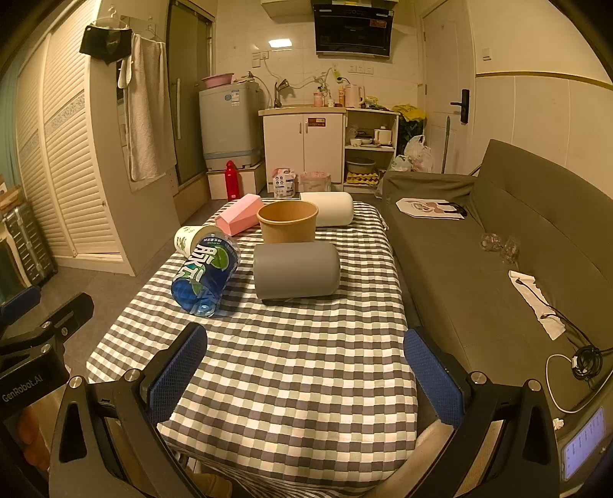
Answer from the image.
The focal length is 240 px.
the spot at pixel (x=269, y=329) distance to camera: 26.3 centimetres
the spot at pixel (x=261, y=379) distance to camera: 20.7 centimetres
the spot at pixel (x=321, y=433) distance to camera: 16.0 centimetres
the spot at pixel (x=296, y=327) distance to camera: 26.6 centimetres
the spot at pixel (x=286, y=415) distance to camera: 17.5 centimetres
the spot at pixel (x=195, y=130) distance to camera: 170.8 centimetres
